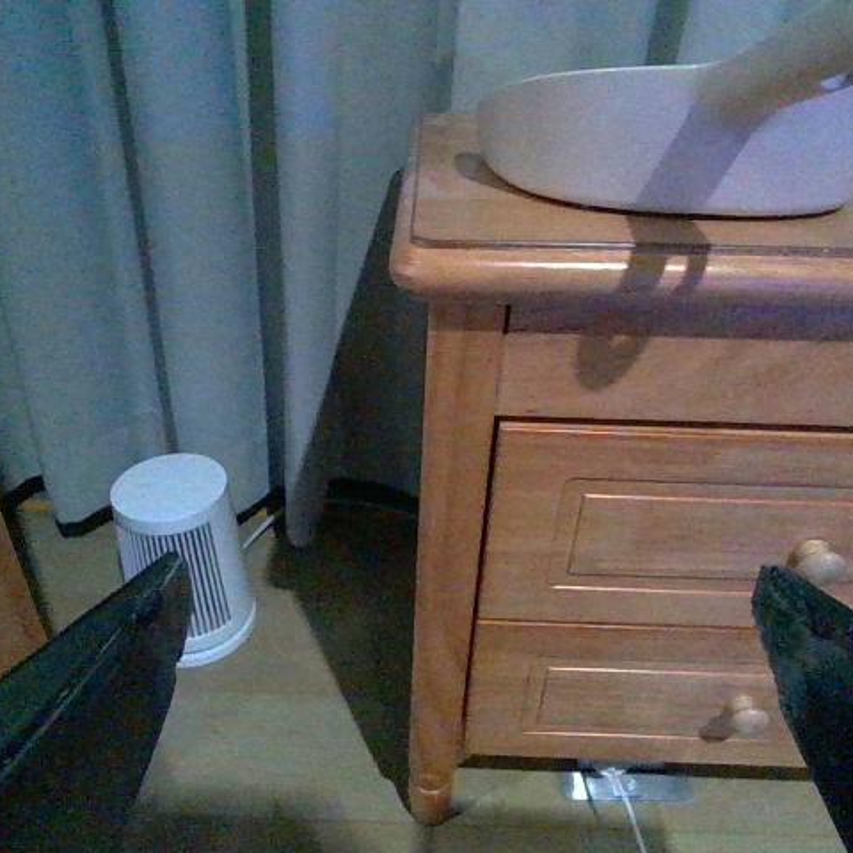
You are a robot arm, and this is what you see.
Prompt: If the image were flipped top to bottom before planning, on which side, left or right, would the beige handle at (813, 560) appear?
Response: right

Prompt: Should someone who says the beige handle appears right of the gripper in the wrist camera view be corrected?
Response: no

